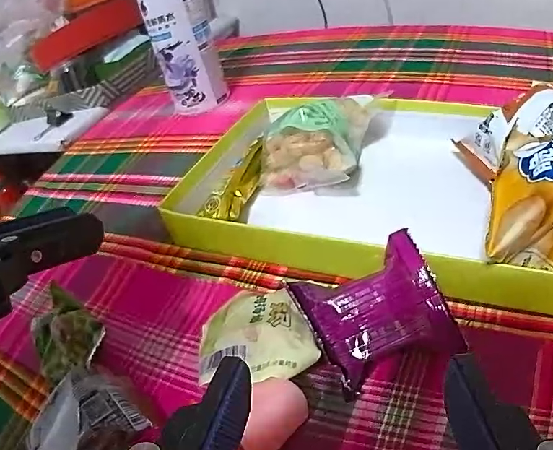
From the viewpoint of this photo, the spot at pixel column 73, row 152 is 20.4 inches away.
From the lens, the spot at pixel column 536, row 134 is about 8.6 inches away.
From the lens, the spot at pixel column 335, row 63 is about 19.9 inches away.
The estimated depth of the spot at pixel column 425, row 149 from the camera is 12.4 inches.
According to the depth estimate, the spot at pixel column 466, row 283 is 7.9 inches from the camera.
